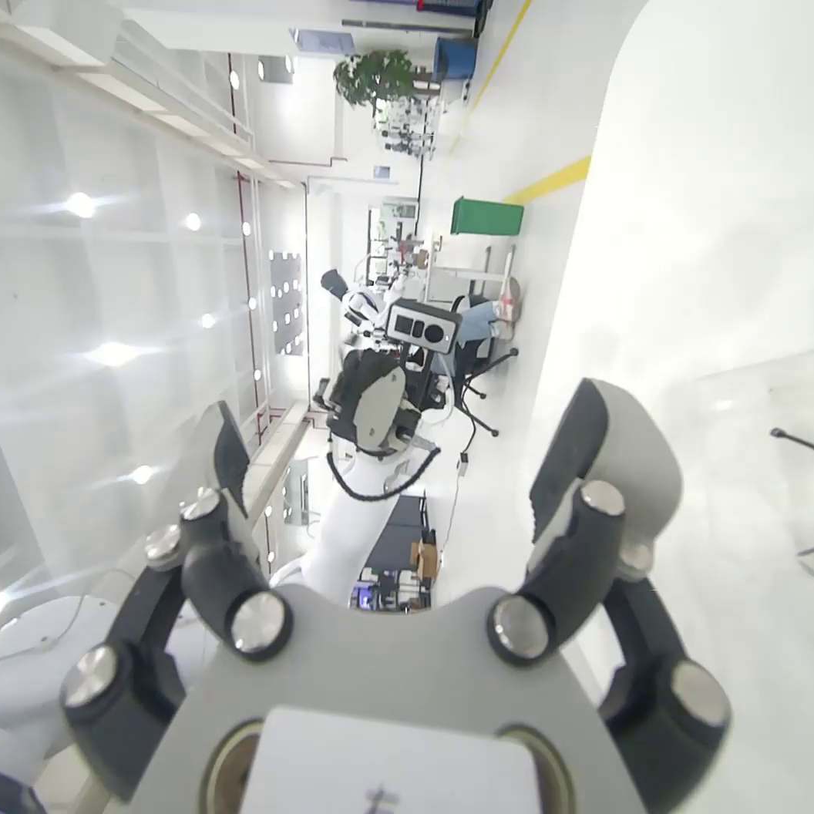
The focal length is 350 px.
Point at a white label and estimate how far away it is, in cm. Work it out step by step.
Location: (317, 761)
Endpoints: (254, 760), (533, 760)
Span in the image = 533 - 254 = 279 px
Real span: about 3.5 cm
Depth = focal length * real span / span in the image = 350 * 3.5 / 279 = 4.4 cm
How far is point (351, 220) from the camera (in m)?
6.781
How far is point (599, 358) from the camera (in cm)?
34.3
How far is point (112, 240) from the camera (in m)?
4.374
